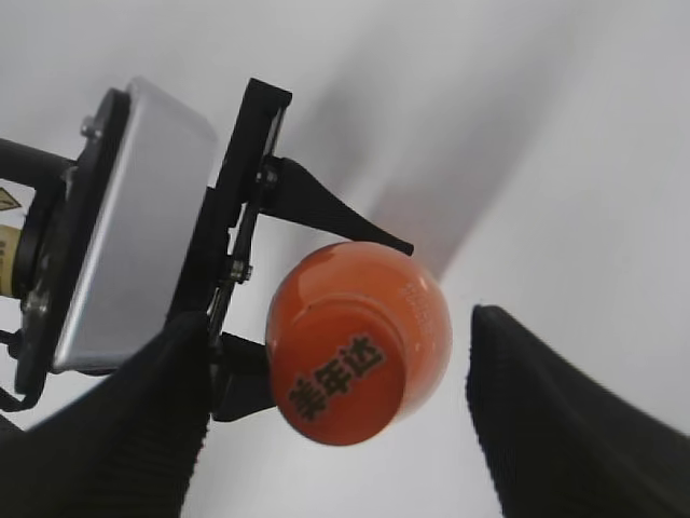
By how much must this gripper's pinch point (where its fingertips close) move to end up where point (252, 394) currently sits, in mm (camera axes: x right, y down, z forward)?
(-37, 37, 91)

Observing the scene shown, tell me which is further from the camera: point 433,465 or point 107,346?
point 433,465

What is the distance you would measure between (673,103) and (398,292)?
27.8 cm

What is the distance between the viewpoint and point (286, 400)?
11.3cm

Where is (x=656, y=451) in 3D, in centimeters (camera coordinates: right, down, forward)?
(3.9, 2.7, 6.7)

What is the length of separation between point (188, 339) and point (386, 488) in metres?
0.294

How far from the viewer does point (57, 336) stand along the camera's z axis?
0.128m

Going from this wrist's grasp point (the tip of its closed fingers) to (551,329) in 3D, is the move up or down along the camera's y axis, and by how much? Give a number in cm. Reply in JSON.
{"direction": "down", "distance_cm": 3.2}

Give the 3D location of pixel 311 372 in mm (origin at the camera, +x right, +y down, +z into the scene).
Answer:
(-8, 28, 112)

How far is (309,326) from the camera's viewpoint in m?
0.116

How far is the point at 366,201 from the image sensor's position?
1.170 ft

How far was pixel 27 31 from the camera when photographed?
392 mm

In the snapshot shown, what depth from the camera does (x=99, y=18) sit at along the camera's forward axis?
385 millimetres

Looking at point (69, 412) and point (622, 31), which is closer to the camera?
point (69, 412)

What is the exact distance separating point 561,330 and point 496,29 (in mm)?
197

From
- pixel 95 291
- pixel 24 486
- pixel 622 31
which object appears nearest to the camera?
pixel 24 486

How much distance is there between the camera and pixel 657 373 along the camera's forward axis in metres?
0.331

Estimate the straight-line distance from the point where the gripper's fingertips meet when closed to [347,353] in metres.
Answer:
0.010

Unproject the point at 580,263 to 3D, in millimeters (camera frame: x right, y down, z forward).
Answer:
(147, 15, 336)

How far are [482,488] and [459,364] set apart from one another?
0.080 m

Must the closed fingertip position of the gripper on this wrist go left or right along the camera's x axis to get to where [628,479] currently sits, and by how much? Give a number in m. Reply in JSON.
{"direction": "right", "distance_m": 0.033}

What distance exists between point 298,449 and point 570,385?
0.306m

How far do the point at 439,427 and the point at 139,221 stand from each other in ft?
0.901

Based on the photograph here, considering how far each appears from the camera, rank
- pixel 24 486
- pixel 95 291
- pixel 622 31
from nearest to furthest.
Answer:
pixel 24 486
pixel 95 291
pixel 622 31

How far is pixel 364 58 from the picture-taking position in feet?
1.170

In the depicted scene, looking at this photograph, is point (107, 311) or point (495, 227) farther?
point (495, 227)

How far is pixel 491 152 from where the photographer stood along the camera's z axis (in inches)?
13.53
